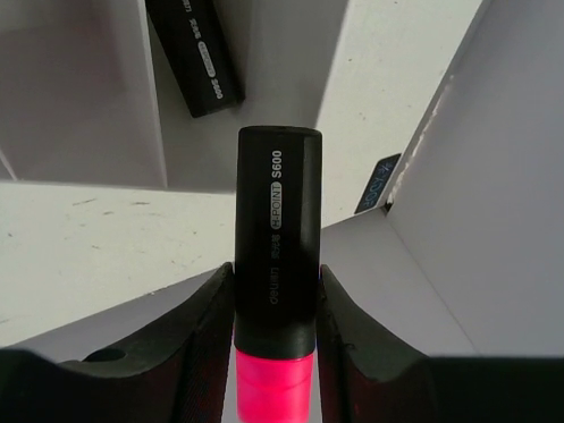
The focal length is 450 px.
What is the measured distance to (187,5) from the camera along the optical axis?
17.2cm

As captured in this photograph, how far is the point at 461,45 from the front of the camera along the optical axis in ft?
1.36

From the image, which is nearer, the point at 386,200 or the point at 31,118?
the point at 31,118

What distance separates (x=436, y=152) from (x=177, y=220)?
30.5cm

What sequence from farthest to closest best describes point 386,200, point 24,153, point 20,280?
point 386,200 → point 20,280 → point 24,153

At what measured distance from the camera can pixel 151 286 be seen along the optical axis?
1.678 feet

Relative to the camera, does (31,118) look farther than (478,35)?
No

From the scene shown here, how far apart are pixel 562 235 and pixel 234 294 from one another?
15.63 inches

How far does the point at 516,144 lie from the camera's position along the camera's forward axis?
41.0cm

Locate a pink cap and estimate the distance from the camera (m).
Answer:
(278, 211), 0.127 m

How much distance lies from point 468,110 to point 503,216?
11.5 cm

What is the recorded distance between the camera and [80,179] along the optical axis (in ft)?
0.55

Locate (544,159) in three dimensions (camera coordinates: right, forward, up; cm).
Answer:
(23.4, 38.8, 4.7)

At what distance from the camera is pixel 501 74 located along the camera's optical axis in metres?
0.40

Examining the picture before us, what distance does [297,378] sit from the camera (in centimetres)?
12.8

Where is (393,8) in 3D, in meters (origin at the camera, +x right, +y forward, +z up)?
(0.081, 0.320, 0.149)

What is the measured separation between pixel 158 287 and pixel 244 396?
1.351ft

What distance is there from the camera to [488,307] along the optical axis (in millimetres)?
517
